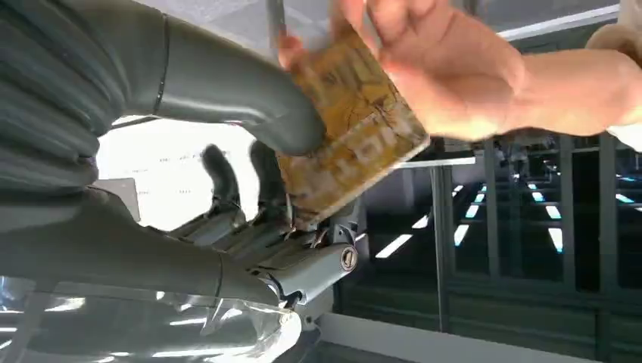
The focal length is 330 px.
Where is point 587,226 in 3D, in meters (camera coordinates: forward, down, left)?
(2.949, 0.389, -2.416)

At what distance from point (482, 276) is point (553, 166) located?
127.8cm

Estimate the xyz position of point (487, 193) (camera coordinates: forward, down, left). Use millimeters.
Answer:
(3375, 105, -1713)

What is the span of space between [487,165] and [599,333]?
179.9 cm

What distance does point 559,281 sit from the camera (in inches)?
119.91

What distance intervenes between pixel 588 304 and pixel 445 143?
3084 millimetres

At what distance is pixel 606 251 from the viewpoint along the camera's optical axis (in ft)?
9.449

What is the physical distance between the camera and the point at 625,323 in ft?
9.340

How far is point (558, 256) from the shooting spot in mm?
3057

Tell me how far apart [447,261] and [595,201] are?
4.709 ft

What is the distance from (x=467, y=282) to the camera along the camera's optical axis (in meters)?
3.436

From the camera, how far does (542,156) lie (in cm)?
313.3

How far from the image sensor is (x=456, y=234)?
351.2 centimetres

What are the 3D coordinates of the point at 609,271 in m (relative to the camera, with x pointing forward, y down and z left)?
(2.867, 0.780, -2.549)

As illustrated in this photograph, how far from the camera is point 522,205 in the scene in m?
3.210

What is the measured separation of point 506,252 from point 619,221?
934 mm

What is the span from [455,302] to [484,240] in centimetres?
74.8

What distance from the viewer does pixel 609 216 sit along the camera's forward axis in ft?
9.399
